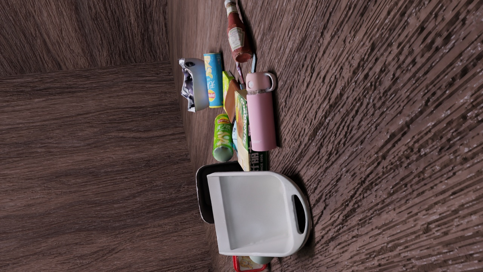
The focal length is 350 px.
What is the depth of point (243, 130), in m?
0.98
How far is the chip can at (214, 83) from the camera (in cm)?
136.9
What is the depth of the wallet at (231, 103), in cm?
117.9
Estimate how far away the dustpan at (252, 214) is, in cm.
84.7
